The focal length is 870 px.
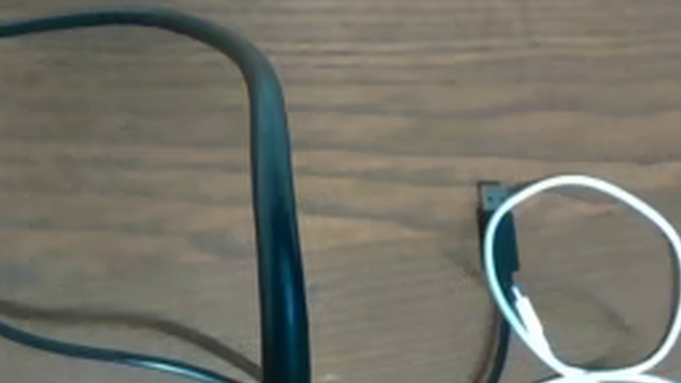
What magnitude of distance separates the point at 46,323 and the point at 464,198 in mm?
186

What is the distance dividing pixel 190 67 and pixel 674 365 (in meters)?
0.26

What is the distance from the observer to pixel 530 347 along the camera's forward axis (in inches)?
15.16

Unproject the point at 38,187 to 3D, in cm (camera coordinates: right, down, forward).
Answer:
(-11.7, -0.2, 32.9)

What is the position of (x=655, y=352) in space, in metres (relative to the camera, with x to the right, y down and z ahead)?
(0.144, 0.073, 0.406)

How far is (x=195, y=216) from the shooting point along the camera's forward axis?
347mm

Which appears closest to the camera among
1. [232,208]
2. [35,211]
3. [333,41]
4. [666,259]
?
[35,211]

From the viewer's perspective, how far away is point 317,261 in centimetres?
36.1

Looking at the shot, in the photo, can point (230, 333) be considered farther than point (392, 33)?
No

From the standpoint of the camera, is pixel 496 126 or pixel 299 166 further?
pixel 496 126

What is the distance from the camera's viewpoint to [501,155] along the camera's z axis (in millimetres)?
403

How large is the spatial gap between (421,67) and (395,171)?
52 millimetres

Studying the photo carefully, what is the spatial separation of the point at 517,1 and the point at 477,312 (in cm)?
15.5

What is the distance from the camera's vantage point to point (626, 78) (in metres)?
0.44

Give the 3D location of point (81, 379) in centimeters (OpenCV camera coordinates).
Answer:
(-9.7, 7.0, 31.9)

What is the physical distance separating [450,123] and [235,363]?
146mm

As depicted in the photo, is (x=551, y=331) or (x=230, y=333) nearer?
(x=230, y=333)

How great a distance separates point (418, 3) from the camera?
407mm

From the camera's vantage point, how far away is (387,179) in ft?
1.25

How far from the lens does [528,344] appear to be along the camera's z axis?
15.16 inches

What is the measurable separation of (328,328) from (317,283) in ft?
0.06

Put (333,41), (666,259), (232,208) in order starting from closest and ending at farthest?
(232,208), (333,41), (666,259)

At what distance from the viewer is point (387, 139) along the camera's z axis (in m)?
0.39
